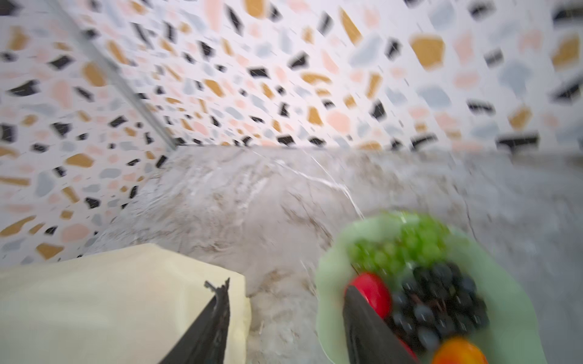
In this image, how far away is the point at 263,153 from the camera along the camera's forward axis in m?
0.617

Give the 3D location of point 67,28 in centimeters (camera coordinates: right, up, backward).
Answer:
(-60.9, 39.6, -56.6)

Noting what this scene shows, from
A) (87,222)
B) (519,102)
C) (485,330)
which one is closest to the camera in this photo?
(485,330)

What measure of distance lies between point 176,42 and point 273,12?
27.9 cm

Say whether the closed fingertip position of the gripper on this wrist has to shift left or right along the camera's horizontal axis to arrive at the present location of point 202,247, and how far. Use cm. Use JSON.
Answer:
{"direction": "left", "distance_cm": 19.3}

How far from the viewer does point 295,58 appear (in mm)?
431

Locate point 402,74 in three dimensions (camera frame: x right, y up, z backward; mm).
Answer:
(213, 183, -376)

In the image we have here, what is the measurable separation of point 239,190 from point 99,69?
582 mm

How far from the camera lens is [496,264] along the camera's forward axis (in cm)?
23.5

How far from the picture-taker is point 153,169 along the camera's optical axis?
2.636 feet

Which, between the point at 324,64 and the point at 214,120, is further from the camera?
the point at 214,120

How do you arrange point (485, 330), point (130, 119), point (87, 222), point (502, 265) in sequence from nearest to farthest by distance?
point (485, 330)
point (502, 265)
point (87, 222)
point (130, 119)

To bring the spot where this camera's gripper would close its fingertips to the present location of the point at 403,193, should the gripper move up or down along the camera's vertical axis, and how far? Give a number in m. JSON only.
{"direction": "up", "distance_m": 0.028}

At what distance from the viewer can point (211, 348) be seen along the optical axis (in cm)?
7.5

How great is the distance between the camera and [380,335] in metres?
0.066

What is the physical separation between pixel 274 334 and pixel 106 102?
2.648 ft

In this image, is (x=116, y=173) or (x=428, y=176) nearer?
(x=428, y=176)

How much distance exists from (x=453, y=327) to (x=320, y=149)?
1.376 ft

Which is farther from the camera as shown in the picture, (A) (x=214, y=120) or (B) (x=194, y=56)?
(A) (x=214, y=120)

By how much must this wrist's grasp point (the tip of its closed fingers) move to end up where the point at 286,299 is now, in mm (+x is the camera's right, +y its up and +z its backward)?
(-1, -136, -249)

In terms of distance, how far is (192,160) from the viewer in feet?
2.365

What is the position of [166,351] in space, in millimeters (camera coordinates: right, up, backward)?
(-140, -185, -238)

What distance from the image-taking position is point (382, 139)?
488 millimetres

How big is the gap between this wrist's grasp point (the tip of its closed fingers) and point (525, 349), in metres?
0.270

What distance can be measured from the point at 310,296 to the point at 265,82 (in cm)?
44.4

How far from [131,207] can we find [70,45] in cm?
46.4

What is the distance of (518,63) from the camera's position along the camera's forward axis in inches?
12.05
